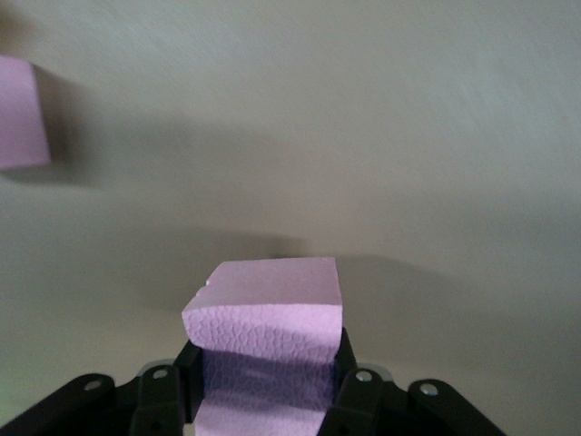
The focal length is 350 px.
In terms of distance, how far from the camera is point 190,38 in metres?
0.204

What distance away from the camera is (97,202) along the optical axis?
9.46 inches

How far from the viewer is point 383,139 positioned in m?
0.207

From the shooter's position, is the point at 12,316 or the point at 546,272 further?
the point at 12,316

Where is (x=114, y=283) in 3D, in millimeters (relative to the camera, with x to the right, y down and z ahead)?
(-131, 46, 257)

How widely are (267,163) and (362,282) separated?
0.326ft

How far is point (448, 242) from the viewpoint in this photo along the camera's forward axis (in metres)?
0.219

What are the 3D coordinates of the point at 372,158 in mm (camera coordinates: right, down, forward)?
(47, -38, 211)

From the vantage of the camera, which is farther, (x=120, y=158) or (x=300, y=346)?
(x=120, y=158)

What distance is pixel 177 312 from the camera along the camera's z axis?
258mm

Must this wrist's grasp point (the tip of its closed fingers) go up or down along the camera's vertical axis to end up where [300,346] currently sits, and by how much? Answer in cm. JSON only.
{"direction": "up", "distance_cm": 1.8}

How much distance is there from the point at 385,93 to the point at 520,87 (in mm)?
73

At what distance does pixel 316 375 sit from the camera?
12.6 cm

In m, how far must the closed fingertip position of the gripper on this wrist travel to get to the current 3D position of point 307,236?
0.086

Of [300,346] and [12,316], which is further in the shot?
[12,316]

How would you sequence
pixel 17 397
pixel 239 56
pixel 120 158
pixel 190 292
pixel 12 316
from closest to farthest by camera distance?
pixel 239 56 < pixel 120 158 < pixel 190 292 < pixel 12 316 < pixel 17 397

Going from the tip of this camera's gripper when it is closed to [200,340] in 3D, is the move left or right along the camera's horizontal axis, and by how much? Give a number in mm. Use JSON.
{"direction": "left", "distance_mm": 24}

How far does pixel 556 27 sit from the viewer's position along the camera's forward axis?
182 mm

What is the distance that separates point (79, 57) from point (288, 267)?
184 millimetres

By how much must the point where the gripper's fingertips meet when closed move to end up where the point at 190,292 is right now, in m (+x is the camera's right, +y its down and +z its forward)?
(-0.064, -0.011, 0.087)

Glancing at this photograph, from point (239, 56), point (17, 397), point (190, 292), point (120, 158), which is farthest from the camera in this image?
point (17, 397)

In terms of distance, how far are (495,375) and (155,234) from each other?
0.254 metres

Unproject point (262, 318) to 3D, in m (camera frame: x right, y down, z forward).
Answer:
(-0.011, 0.034, 0.124)

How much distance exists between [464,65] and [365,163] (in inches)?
2.93

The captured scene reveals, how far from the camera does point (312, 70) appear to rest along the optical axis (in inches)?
7.90

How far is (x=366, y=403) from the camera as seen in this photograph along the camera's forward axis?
0.318ft

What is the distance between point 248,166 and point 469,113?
0.436 ft
